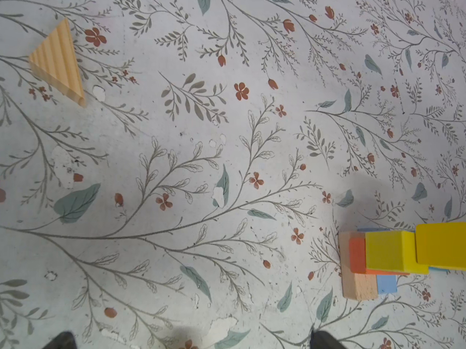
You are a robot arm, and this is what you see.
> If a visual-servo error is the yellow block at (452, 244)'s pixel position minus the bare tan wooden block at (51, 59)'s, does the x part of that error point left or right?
Right.
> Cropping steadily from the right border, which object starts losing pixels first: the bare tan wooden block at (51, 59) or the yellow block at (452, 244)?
The yellow block.
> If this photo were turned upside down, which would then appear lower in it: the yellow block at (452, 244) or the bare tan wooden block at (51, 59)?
The bare tan wooden block.
